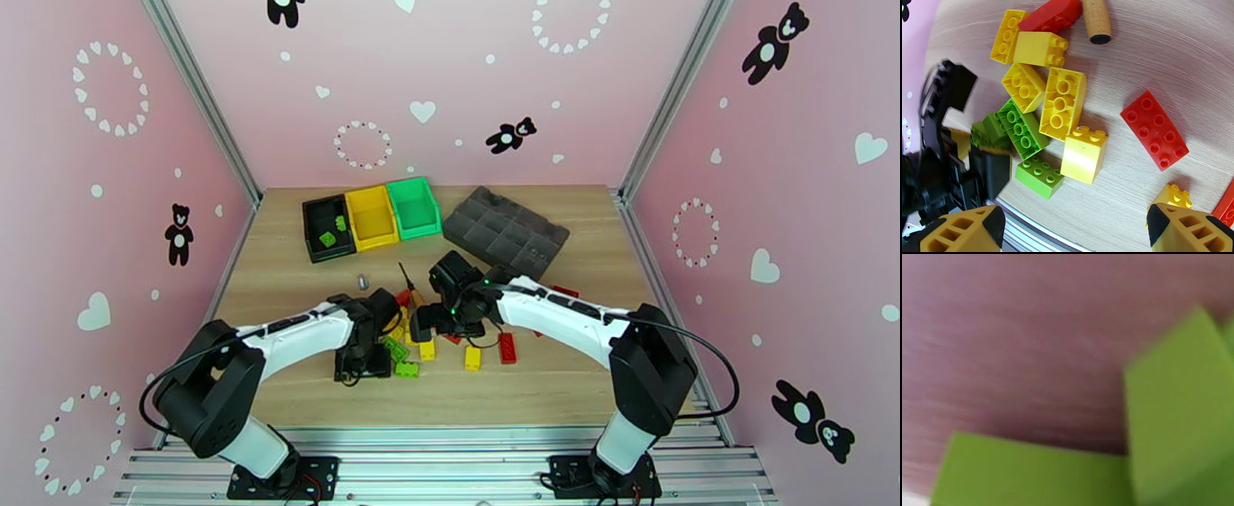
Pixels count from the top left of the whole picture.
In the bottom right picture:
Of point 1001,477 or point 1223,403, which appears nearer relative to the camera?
point 1223,403

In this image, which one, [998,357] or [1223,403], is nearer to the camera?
[1223,403]

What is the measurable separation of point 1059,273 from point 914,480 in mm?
75

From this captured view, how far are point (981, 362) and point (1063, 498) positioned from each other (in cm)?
3.1

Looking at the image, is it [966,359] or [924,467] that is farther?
[924,467]

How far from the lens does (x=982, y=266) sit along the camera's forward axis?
6.4 centimetres

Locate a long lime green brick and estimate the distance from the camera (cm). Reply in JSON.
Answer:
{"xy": [1053, 501], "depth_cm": 6.6}

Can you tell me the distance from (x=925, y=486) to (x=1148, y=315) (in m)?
0.080

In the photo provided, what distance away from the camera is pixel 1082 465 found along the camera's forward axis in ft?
0.241

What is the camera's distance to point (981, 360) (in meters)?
0.075

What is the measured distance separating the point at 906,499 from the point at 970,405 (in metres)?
0.052

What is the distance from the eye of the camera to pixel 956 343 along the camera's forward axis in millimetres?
73

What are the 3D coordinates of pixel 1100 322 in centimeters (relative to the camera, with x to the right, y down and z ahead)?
(0.6, -1.0, 6.8)

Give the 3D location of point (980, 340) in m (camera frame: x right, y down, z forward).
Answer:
(-0.017, -0.007, 0.072)

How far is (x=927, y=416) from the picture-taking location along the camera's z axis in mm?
85

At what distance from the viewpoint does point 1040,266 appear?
0.207ft

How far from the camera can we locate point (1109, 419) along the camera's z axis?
3.15 inches

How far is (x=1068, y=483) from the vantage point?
0.069 m
